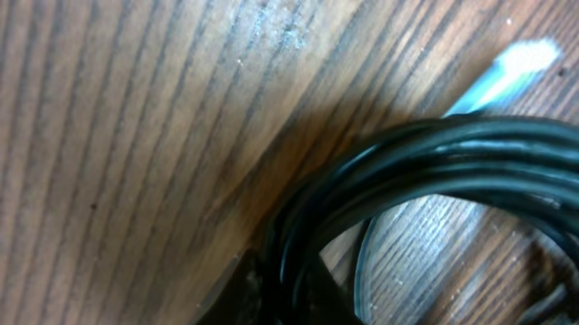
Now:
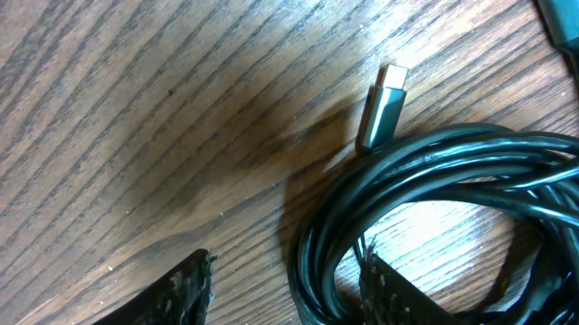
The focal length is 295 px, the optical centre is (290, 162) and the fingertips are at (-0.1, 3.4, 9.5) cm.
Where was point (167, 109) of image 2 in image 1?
[98, 223]
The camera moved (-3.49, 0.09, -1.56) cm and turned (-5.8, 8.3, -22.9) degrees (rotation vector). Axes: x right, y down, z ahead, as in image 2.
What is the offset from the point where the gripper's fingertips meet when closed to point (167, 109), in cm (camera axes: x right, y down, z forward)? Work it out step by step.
In image 1: (98, 223)
Lens distortion: small
Corrected for the turn = (98, 223) rotated by (5.8, -8.3, 22.9) degrees = (28, 101)
Disparity in x = 28 - 167 = -139 px
Pixels from centre = 28 - 290 = -262 px
Depth = (focal length × move right - pixels from centre × move ahead) / disparity = (295 × (-3.49) - (-262) × (-1.56)) / (-139) = (-1029.55 - 408.72) / (-139) = -1438.27 / (-139) = 10.3 cm
Right of the camera = (x - centre x) × depth / focal length = (167 - 290) × 10.3 / 295 = -4.3 cm
Down from the camera = (y - centre y) × depth / focal length = (109 - 162) × 10.3 / 295 = -1.9 cm
Offset = (right, down, depth) - fingertips = (-4.3, -1.9, 10.3) - (-0.1, 3.4, 9.5) = (-4.2, -5.3, 0.8) cm
Would closing now pinch that exact spot? no
